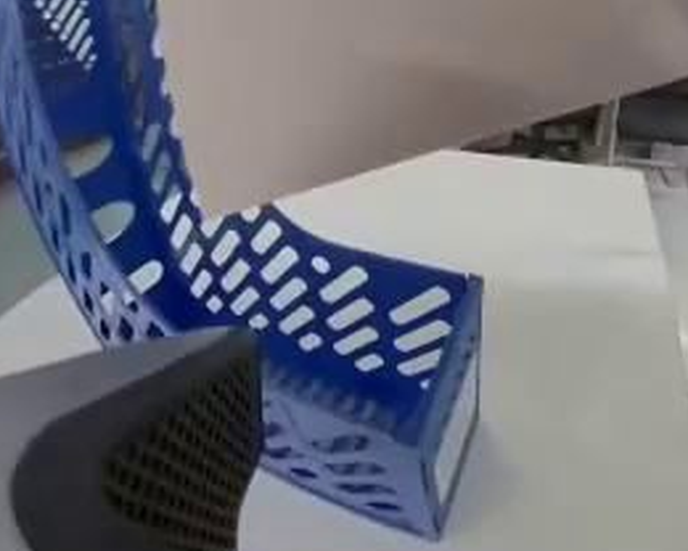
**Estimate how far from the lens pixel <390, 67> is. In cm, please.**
14.0 centimetres

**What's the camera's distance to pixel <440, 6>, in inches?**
5.0 inches

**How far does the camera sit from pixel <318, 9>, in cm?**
13.6 centimetres

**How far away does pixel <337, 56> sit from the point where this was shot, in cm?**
14.1 centimetres

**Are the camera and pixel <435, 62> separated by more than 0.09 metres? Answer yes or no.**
yes

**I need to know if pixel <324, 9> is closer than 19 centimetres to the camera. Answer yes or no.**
yes

